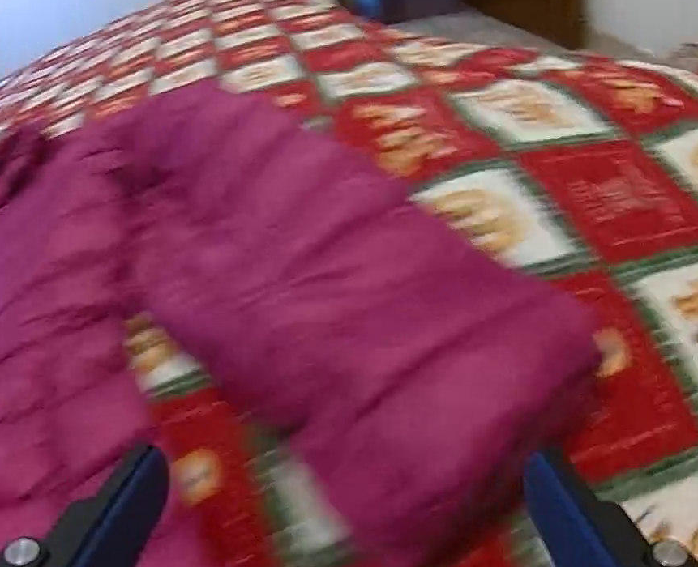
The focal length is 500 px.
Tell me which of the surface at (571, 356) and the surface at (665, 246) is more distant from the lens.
The surface at (665, 246) is further.
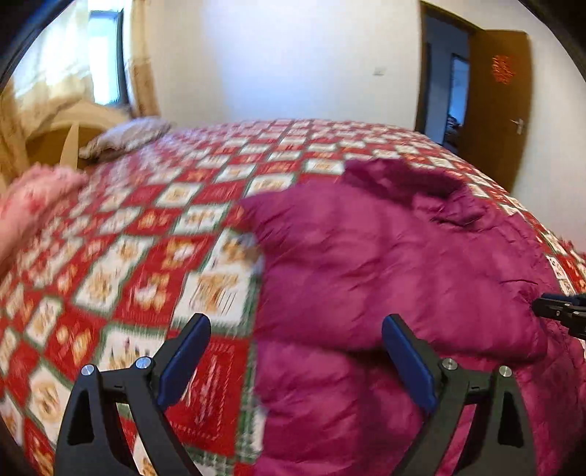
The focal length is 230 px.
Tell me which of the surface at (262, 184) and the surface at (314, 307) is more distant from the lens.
The surface at (262, 184) is further.
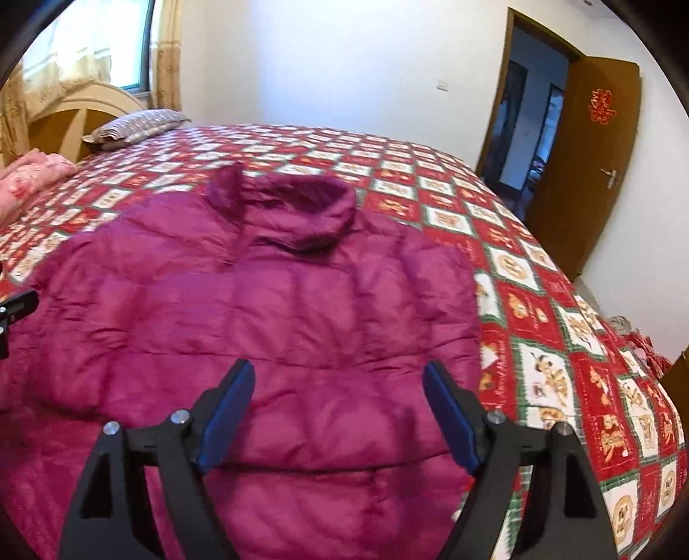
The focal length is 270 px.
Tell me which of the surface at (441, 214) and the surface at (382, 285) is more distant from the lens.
The surface at (441, 214) is further.
